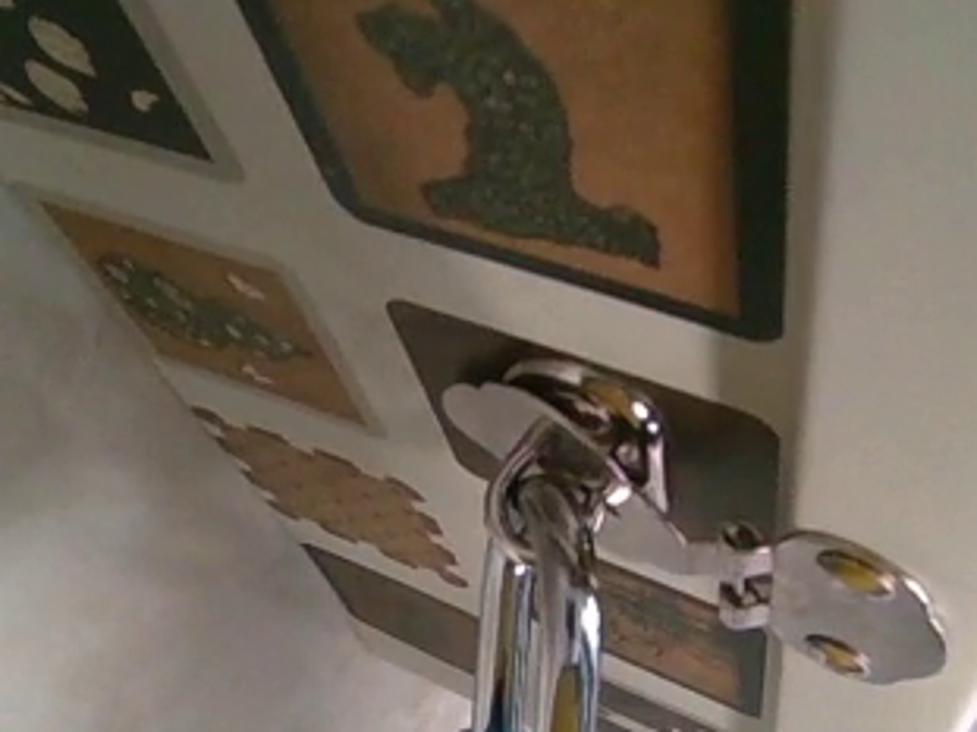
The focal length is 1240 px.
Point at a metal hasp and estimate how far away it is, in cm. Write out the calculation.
Location: (827, 595)
Edges: (492, 384), (928, 675)
Size in pixels = sqrt((928 - 492)^2 + (675 - 384)^2) = 524 px
True size: about 3.9 cm
Distance = focal length * true size / size in pixels = 1240 * 3.9 / 524 = 9.2 cm
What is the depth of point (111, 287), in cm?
11.3
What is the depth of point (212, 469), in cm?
14.4
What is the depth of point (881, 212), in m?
0.052
